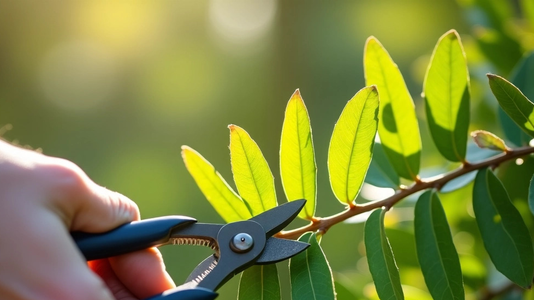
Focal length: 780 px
- How far from the camera would you say pixel (499, 205) is (cm)? Tell me briefly.
- About 30.1 centimeters from the camera.
- I want to know how far the dark green leaf @ (439, 258) is from the camera. [cm] Tell me briefly.
- Depth: 29.9 centimeters.
- So how far is the pruning shears @ (212, 269) from the blue shear handle @ (129, 237) (cm)? Tell me briefly.
- Close to 3.6 centimeters.
- How far off is pixel (433, 209) from the green leaf @ (393, 111) (cm)? Tell me briefly.
- 4.3 centimeters
- From the dark green leaf @ (439, 258), how far is pixel (499, 205) (cm)? Tell me briefly.
- Looks like 3.1 centimeters.
